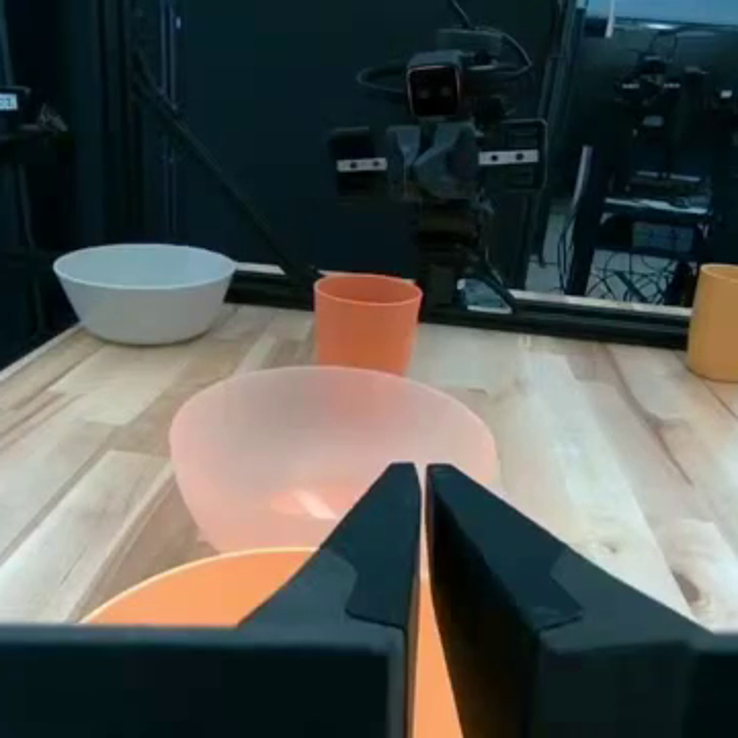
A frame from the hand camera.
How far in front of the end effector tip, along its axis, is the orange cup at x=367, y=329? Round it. 35 cm
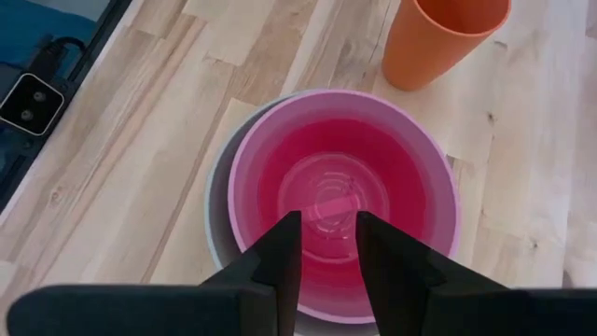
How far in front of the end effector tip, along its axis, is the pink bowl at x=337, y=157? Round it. 15 cm
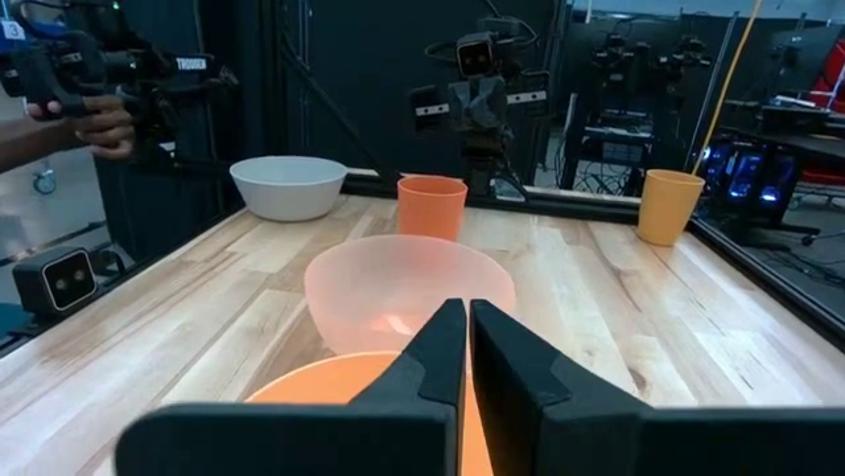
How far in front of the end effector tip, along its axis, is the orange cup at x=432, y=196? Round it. 37 cm
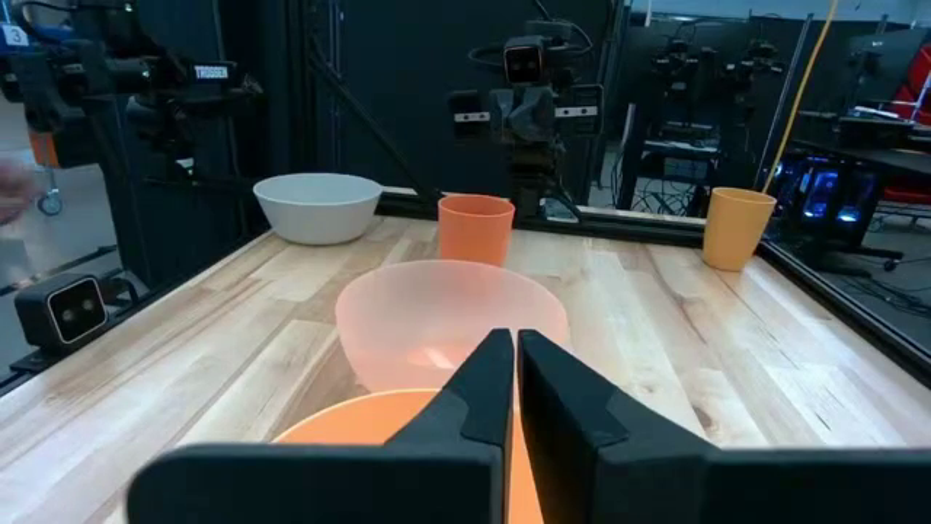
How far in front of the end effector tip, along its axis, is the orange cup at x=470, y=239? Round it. 38 cm
